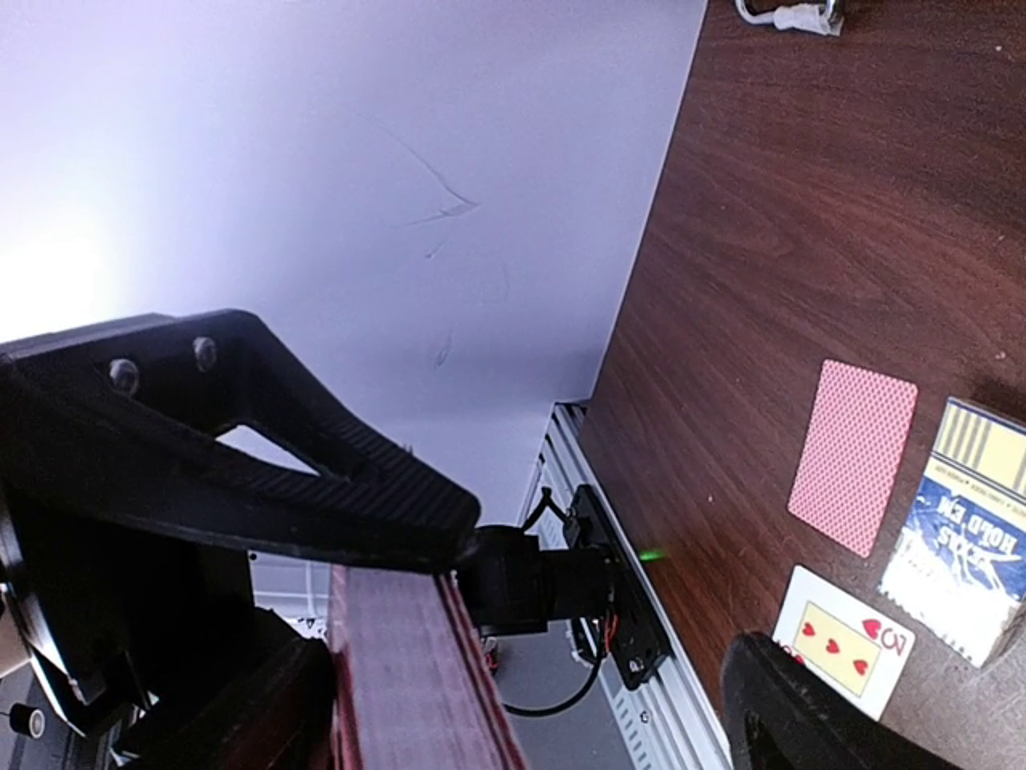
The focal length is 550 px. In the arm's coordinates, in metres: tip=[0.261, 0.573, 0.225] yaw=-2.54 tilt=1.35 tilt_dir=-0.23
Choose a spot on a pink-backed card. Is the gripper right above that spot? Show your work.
Pink-backed card: at (863, 408)
Going straight down, the gripper lands at: (986, 575)
Gap right in the image: about -0.061 m
Gap up in the image: about 0.090 m
Image right, in the arm's axes = (cos(yaw), sin(yaw)) = (cos(-2.54), sin(-2.54)) = (-0.824, -0.566)
Image up, in the arm's axes = (-sin(yaw), cos(yaw)) = (0.566, -0.824)
Move = gap right * image right + gap up * image up = -0.061 * (-0.824, -0.566) + 0.090 * (0.566, -0.824) = (0.101, -0.040) m
Target = tip + move = (0.261, 0.573) + (0.101, -0.040) = (0.362, 0.533) m
Length of the move = sqrt(0.101^2 + (-0.040)^2) = 0.109 m
Lined up (within 0.02 m)? 0.109 >= 0.02, so no
